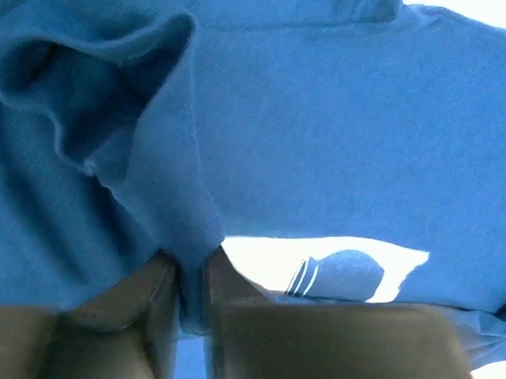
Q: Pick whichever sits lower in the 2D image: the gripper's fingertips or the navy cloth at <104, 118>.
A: The gripper's fingertips are lower in the 2D image.
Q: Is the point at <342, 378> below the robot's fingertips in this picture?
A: Yes.
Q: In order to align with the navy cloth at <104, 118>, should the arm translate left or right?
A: Left!
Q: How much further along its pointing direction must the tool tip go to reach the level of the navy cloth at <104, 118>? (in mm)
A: About 33 millimetres along the axis.
